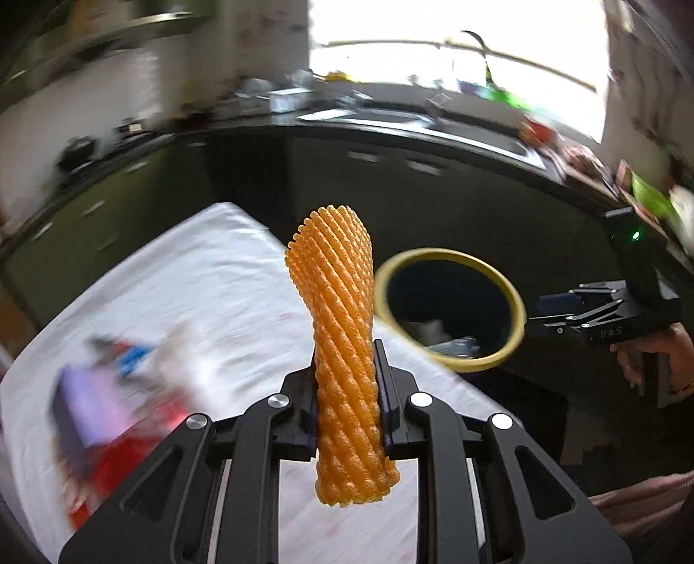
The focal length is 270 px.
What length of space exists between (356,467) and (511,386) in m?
1.09

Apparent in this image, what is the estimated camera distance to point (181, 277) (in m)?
0.34

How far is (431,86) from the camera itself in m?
0.93

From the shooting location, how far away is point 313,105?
1.19 m

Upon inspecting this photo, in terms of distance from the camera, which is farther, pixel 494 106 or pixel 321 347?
pixel 494 106

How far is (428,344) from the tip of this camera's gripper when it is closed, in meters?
0.38

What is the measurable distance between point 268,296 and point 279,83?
4.986ft

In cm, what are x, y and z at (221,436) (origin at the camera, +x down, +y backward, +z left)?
(4.5, -6.4, 3.6)

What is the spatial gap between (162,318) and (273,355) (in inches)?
6.68

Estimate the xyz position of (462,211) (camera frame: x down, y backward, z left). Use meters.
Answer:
(-0.200, -0.654, -0.321)

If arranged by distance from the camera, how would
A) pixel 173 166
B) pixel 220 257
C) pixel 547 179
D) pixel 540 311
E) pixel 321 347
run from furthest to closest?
1. pixel 173 166
2. pixel 547 179
3. pixel 220 257
4. pixel 540 311
5. pixel 321 347

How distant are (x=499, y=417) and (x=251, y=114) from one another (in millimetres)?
1494

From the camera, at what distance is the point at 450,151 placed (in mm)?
568

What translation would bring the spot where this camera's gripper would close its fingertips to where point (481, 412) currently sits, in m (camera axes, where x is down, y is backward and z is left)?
(0.083, -0.074, -0.128)

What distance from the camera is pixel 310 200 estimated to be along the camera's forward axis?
0.94 m

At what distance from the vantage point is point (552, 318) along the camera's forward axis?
19.1 centimetres

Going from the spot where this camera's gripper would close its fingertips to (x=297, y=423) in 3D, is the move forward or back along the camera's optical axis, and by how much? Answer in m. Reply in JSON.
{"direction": "back", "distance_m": 0.059}

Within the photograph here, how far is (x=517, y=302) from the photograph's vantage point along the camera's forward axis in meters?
0.35

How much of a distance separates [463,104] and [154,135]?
5.638 feet

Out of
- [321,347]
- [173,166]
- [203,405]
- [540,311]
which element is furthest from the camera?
[173,166]

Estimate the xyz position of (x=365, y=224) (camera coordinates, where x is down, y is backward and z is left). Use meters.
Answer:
(-0.204, -0.873, -0.073)

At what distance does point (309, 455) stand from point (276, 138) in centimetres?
99.6

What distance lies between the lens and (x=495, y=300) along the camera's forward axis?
0.40 m

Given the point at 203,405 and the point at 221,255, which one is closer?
the point at 203,405

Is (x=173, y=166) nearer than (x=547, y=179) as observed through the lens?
No

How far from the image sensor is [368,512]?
0.486 feet

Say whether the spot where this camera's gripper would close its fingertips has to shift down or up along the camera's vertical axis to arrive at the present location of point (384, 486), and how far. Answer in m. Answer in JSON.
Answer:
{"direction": "down", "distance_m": 0.026}
